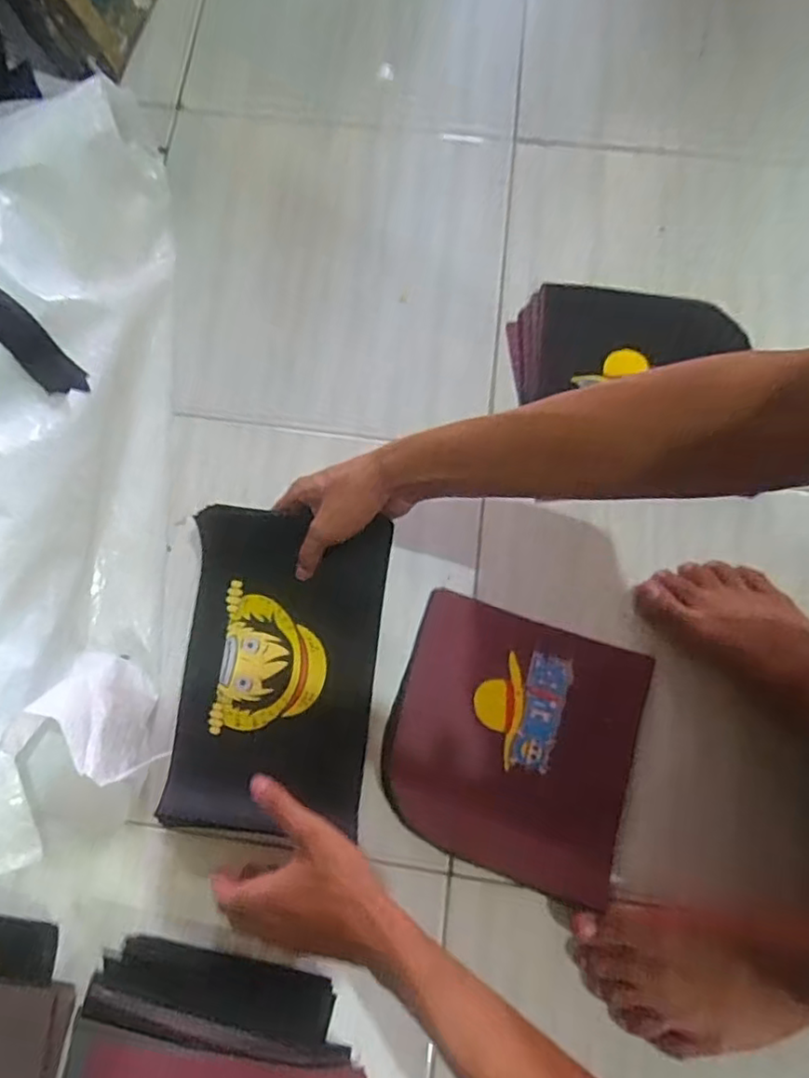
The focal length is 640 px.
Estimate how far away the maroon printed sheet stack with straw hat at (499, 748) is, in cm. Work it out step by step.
Edge pixels: (391, 710), (628, 787)
True size ≈ 22.0 cm
Apparent size = √((628 - 391)² + (787 - 710)²) = 249 px
Depth = focal length · true size / apparent size = 640 · 22.0 / 249 = 56.5 cm
